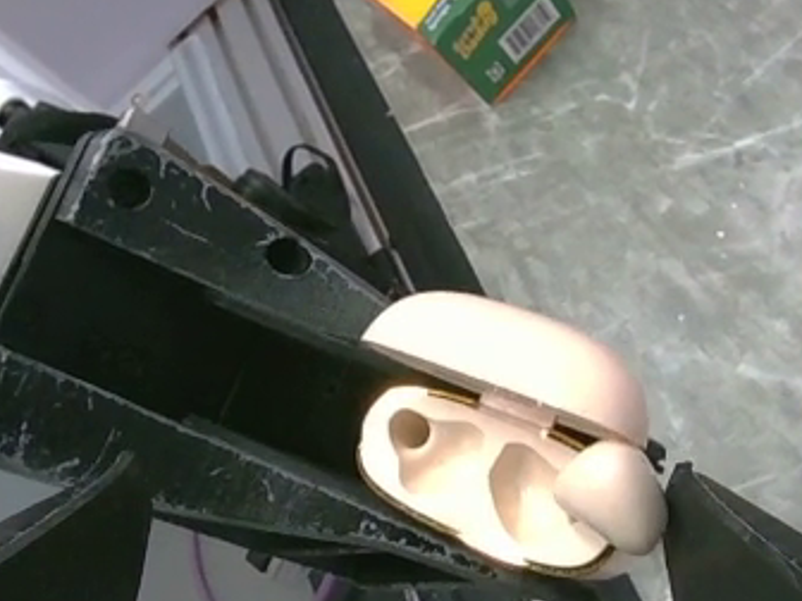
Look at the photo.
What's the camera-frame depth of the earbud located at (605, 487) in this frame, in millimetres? 139 millimetres
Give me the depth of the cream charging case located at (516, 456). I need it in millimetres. 162 millimetres
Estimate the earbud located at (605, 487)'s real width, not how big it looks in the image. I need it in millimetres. 13 millimetres
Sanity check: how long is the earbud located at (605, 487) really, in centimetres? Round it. 2 centimetres
